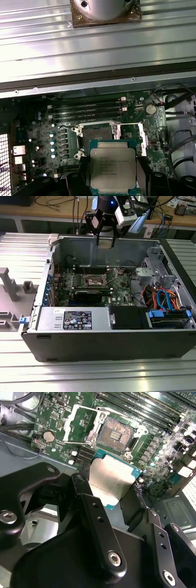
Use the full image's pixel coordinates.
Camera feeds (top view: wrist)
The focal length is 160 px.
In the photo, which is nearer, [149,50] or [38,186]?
[38,186]

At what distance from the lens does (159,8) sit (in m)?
0.38

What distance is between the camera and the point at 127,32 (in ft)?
1.22

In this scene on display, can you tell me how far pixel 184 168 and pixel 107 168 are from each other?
25.9cm

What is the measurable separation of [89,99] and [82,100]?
1.4 centimetres

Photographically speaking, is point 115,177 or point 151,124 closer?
point 115,177

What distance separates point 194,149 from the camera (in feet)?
0.79

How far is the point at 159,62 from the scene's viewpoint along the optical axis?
360mm

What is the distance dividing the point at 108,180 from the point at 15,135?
0.811 feet

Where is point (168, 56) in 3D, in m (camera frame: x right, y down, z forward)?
(0.159, -0.094, 0.360)

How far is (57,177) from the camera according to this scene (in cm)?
31.2

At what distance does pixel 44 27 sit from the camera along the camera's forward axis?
386 millimetres

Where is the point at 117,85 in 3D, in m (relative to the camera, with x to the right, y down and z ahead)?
(0.023, -0.015, 0.188)

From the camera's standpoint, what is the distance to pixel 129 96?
333mm

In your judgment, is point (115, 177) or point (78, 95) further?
point (78, 95)

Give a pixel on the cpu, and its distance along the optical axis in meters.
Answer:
[112, 165], 0.147 meters

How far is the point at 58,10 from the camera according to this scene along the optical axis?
38.9 centimetres

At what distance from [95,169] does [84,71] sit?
25.7cm
